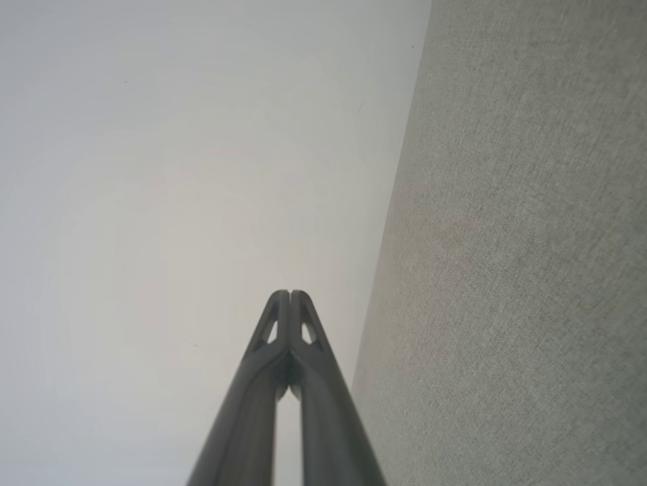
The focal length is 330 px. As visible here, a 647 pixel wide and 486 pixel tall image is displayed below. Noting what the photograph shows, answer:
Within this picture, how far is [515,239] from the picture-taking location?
185 mm

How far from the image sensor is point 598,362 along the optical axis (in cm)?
14.1

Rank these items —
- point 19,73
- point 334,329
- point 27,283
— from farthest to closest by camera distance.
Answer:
point 334,329 → point 27,283 → point 19,73

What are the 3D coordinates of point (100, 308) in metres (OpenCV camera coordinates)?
(-0.417, 0.124, 0.579)

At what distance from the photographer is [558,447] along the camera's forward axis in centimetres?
15.9

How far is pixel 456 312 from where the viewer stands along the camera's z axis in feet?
0.784

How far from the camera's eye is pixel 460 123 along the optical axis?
24.4cm

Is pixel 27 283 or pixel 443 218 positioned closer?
pixel 443 218

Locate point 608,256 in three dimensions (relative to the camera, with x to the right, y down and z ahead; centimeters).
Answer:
(10.9, 0.5, 13.7)

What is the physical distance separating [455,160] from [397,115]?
32.0cm

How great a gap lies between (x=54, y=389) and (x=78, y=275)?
0.293m

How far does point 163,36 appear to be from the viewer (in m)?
0.446

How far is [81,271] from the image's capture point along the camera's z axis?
54.4 cm

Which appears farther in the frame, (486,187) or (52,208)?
(52,208)

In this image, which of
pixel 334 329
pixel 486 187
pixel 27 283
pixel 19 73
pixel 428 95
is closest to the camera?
pixel 486 187

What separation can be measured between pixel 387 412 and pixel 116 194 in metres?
0.506

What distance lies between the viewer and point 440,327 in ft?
0.862

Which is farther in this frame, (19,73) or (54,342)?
(54,342)

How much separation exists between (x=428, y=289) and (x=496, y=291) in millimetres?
89

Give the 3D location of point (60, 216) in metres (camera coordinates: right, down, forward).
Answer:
(-0.432, -0.044, 0.499)

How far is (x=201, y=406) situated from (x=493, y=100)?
2.632ft

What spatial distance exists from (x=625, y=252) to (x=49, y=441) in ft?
3.421

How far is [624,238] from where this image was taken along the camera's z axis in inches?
5.17
